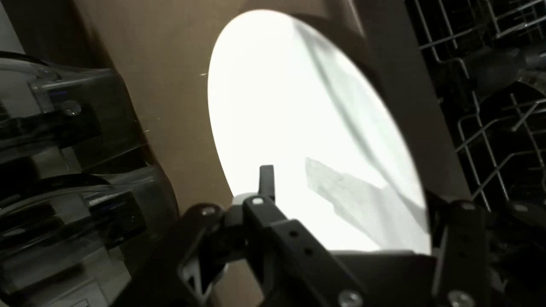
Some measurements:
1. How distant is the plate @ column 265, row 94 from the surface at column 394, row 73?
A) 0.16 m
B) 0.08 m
B
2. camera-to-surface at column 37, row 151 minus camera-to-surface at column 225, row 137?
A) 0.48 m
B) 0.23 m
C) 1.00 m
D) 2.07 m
B
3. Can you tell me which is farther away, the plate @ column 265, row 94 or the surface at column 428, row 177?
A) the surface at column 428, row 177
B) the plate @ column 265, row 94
B
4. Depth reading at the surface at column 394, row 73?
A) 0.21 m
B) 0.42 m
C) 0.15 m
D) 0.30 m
C
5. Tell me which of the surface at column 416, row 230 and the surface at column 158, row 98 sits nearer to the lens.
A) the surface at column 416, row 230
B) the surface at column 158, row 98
A
